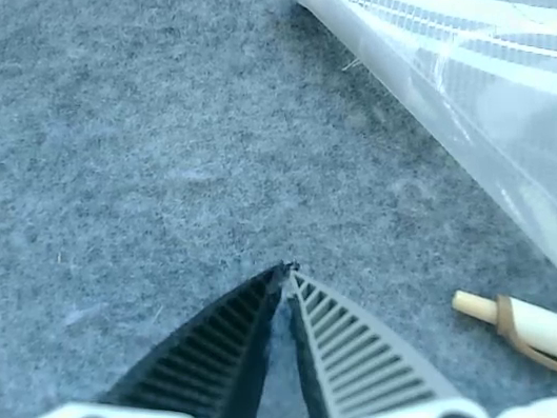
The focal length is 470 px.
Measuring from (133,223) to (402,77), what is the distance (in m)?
0.104

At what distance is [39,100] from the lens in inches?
7.11

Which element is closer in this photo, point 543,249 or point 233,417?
point 233,417

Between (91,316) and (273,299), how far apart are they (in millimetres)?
65

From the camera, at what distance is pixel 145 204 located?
16.2 centimetres

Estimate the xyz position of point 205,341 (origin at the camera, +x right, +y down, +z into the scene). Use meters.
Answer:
(-0.015, 0.028, 0.102)

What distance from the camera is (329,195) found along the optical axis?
0.501 feet

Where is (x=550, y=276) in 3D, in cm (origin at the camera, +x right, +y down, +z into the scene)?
(7.9, 2.0, 13.5)

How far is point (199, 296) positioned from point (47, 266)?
5.3 cm

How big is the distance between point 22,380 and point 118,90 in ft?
0.334

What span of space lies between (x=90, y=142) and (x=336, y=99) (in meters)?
0.088

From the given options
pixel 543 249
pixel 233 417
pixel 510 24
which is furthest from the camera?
pixel 510 24

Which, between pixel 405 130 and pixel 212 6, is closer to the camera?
pixel 405 130

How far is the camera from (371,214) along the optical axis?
149mm

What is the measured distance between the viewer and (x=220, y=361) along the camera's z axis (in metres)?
0.097

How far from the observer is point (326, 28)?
17.4cm

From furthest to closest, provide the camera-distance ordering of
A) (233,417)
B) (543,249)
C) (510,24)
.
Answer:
(510,24) > (543,249) > (233,417)

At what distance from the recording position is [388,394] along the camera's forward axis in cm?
8.5

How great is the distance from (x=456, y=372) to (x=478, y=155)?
0.066 metres

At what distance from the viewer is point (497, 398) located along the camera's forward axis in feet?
0.425

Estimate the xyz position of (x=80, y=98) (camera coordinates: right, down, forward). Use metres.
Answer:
(-0.072, -0.040, 0.178)

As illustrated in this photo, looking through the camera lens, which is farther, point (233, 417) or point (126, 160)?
point (126, 160)

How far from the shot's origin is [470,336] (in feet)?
0.442
